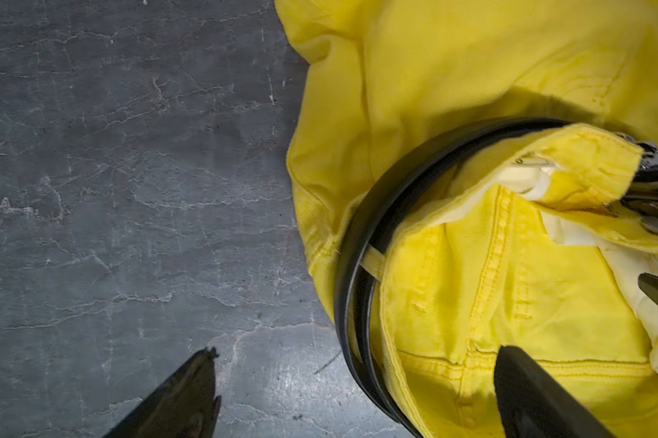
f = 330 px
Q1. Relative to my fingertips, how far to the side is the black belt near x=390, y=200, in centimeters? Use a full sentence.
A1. Laterally, the black belt near x=390, y=200 lies away from the gripper tips by 1.7 cm right.

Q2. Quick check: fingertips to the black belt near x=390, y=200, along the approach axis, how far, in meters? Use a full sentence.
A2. The along-axis distance from the fingertips to the black belt near x=390, y=200 works out to 0.091 m.

